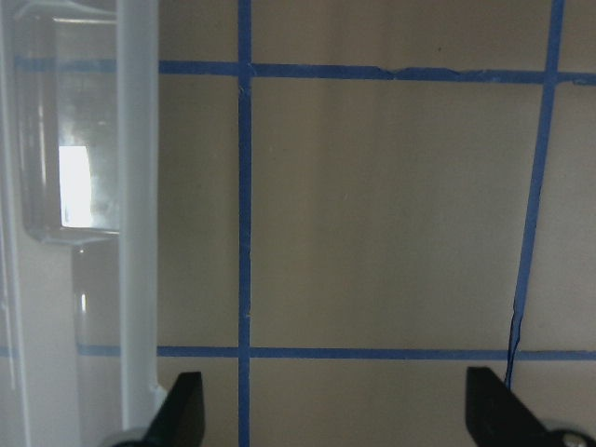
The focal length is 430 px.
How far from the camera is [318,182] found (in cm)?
35.4

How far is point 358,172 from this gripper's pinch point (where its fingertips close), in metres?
0.220

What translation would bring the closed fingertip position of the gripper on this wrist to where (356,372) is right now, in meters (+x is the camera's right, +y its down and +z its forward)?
(0.039, 0.078, 0.233)

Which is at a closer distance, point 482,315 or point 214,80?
point 214,80

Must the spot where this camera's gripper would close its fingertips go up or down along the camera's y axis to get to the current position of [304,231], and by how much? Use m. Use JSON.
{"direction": "up", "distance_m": 0.051}

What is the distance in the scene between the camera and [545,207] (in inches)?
14.20

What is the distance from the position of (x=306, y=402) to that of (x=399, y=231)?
18.0cm

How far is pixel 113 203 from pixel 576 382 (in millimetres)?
443

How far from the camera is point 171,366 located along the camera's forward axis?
39.0 centimetres

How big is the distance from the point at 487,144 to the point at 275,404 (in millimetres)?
293

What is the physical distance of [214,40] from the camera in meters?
0.329

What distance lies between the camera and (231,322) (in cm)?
38.1

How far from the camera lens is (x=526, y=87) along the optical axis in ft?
1.113

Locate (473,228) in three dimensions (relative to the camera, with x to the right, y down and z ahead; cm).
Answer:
(14.6, 0.4, 36.4)

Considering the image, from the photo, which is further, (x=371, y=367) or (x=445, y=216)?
(x=371, y=367)

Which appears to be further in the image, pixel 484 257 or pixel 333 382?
pixel 333 382

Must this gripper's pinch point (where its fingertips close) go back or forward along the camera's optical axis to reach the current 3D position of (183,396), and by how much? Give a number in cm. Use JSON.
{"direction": "back", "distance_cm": 3.3}

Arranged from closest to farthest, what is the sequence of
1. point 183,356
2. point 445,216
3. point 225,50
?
1. point 225,50
2. point 445,216
3. point 183,356

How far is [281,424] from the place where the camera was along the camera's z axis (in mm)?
404

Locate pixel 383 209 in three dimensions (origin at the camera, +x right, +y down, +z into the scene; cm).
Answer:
(6.9, -1.1, 36.0)

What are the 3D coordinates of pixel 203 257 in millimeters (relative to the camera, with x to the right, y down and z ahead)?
(-82, 29, 367)

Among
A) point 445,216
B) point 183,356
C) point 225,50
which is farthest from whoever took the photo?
point 183,356

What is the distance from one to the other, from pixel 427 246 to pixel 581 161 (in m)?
0.141

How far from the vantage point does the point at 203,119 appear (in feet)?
1.123

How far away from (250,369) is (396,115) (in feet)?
0.830

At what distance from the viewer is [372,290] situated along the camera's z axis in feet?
1.232

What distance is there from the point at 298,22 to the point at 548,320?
12.99 inches
